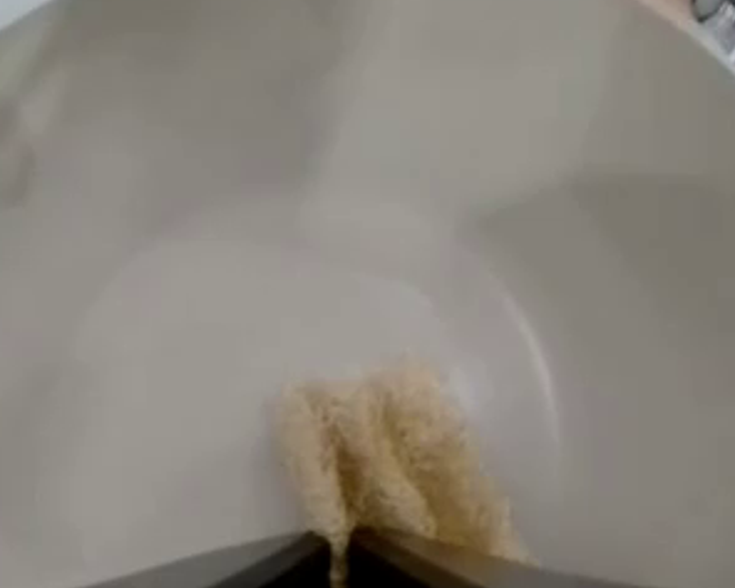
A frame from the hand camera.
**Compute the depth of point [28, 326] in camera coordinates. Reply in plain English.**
11 cm, roughly.

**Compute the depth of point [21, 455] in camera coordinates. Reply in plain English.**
9 cm, roughly.

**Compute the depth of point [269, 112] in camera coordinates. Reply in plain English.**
14 cm, roughly.

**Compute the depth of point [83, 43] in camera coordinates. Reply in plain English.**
11 cm, roughly.

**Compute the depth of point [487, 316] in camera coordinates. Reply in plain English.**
14 cm, roughly.

